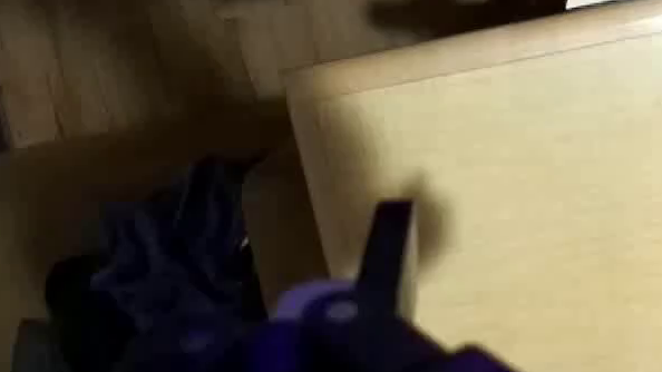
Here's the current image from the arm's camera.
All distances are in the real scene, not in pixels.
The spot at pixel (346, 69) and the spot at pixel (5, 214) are 596 mm apart.
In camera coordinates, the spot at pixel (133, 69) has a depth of 1462 mm.
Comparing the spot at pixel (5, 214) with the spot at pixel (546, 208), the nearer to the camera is the spot at pixel (546, 208).
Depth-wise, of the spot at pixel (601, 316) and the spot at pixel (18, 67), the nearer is the spot at pixel (601, 316).
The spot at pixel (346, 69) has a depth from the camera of 609 mm.
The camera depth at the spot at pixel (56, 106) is 1509 mm.
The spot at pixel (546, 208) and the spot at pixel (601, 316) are 96 mm apart.
